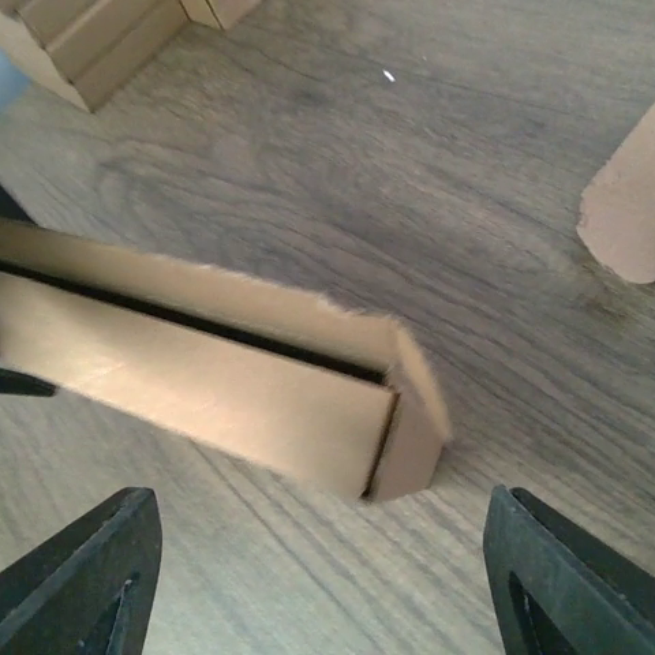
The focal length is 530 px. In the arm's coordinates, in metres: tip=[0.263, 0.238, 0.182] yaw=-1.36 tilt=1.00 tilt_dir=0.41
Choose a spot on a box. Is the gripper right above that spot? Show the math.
Box: pixel (318, 392)
Going straight down, the gripper lands at: (434, 592)
Gap right in the image ≈ -0.009 m
Gap up in the image ≈ 0.038 m
Image right, in the arm's axes = (cos(yaw), sin(yaw)) = (cos(-1.36), sin(-1.36)) = (0.209, -0.978)
Image up, in the arm's axes = (-sin(yaw), cos(yaw)) = (0.978, 0.209)
Move = gap right · image right + gap up · image up = -0.009 · (0.209, -0.978) + 0.038 · (0.978, 0.209) = (0.035, 0.017) m
New position = tip + move = (0.263, 0.238) + (0.035, 0.017) = (0.298, 0.255) m
Length of the move = √(0.035² + 0.017²) = 0.039 m
Lined up (within 0.02 m)? 0.039 ≥ 0.02, so no
